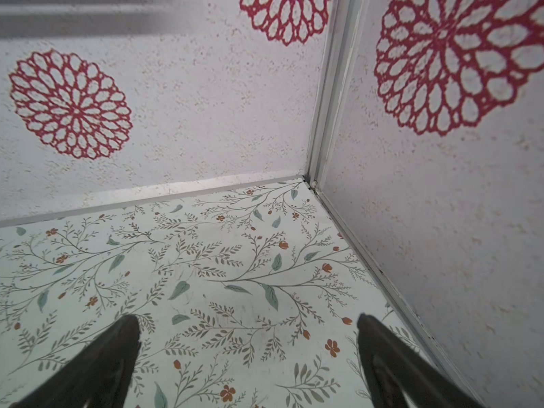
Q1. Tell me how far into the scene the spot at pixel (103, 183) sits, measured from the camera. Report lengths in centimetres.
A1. In this image, the depth of the spot at pixel (103, 183) is roughly 43.9 centimetres.

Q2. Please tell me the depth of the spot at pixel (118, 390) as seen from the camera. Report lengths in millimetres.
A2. The spot at pixel (118, 390) has a depth from the camera of 77 millimetres.

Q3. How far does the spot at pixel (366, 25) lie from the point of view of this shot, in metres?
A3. The spot at pixel (366, 25) is at a depth of 0.379 metres.

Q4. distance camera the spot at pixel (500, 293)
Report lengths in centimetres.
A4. From where the picture was taken, the spot at pixel (500, 293) is about 26.7 centimetres away.

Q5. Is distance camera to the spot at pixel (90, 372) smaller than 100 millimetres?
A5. Yes

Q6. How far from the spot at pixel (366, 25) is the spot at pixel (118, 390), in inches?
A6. Straight-line distance, the spot at pixel (118, 390) to the spot at pixel (366, 25): 19.4 inches.

